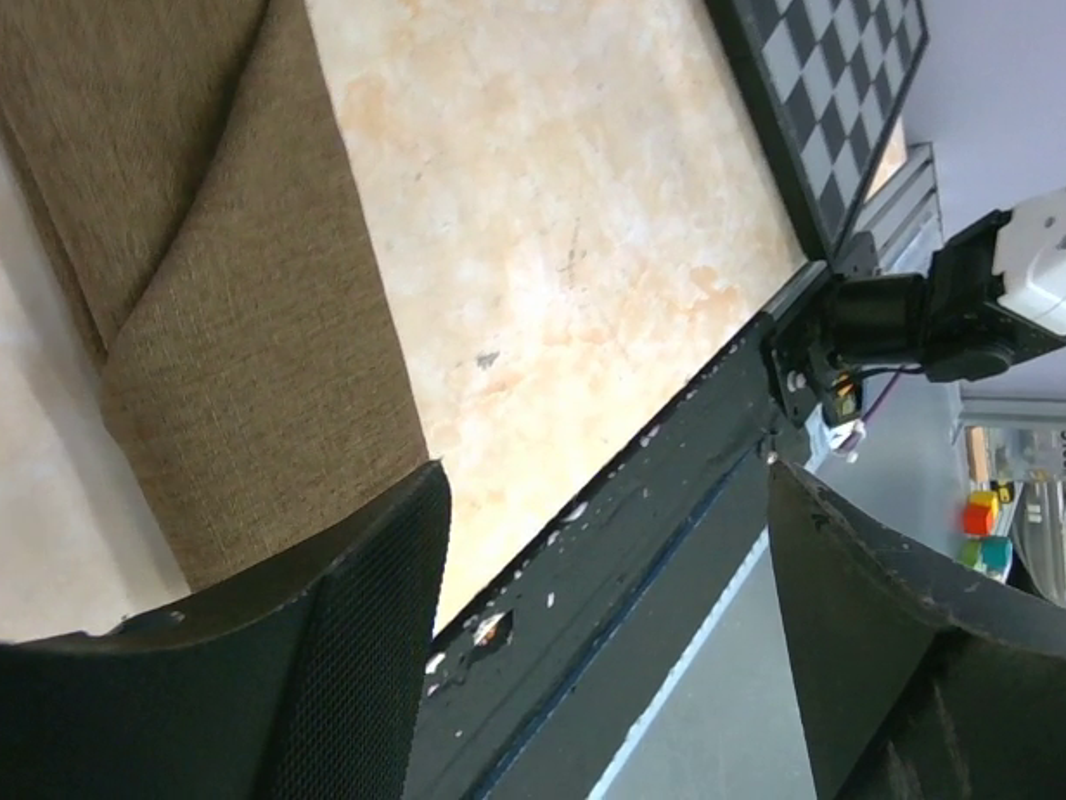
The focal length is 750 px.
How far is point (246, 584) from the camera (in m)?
0.088
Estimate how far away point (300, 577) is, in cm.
8.9
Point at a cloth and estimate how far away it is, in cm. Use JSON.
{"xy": [146, 64], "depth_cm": 17.6}
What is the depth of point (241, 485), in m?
0.191
